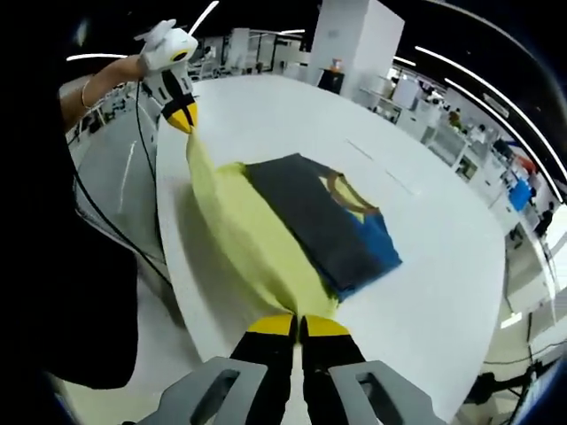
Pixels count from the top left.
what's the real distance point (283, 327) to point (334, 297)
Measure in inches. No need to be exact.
Around 7 in.

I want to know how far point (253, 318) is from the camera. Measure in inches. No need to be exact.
Around 8 in.

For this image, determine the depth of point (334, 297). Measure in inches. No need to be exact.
Around 9 in.

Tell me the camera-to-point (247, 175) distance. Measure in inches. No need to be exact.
Around 14 in.

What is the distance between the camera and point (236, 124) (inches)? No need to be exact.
Around 21 in.

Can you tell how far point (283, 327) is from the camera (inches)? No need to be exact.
Around 3 in.

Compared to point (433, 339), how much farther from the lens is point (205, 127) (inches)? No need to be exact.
Around 12 in.

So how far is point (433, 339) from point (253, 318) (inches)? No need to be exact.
Around 12 in.

